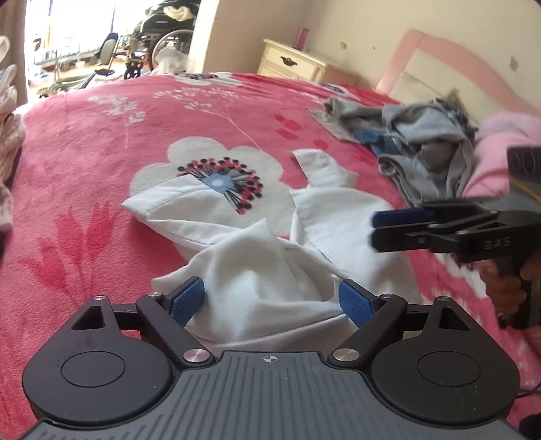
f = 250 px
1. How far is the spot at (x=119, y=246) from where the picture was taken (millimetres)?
Approximately 232 millimetres
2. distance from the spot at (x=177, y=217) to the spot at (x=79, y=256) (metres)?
Approximately 0.119 metres
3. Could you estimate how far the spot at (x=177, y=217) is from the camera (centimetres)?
Approximately 26.0 centimetres
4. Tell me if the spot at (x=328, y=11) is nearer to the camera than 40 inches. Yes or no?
No
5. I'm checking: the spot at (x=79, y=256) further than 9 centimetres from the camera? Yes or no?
Yes
